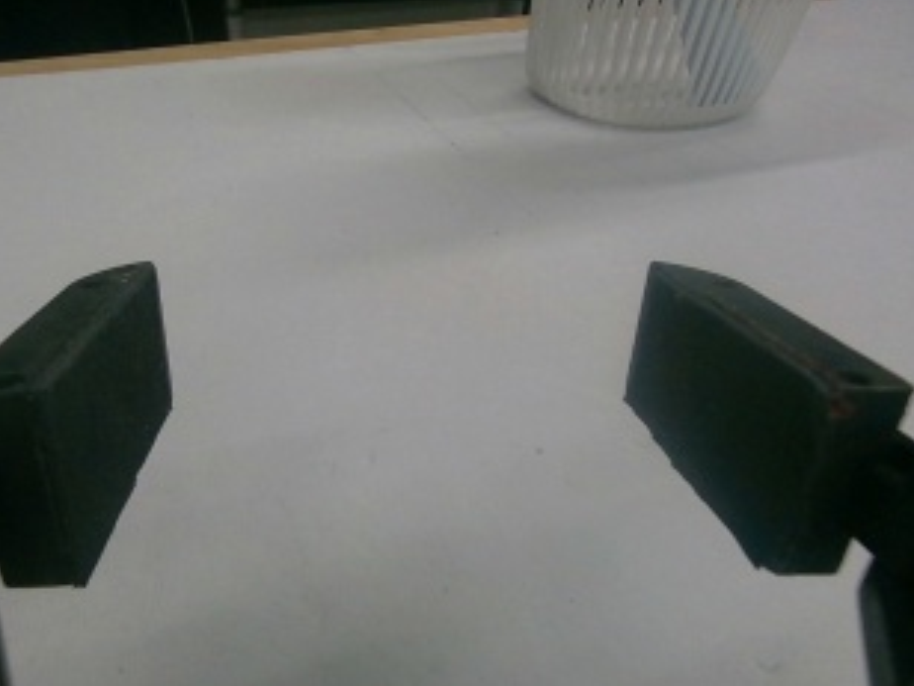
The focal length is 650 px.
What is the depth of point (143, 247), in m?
0.226
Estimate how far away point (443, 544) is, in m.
0.141
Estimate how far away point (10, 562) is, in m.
0.076
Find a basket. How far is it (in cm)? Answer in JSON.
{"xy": [669, 57], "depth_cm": 28.8}
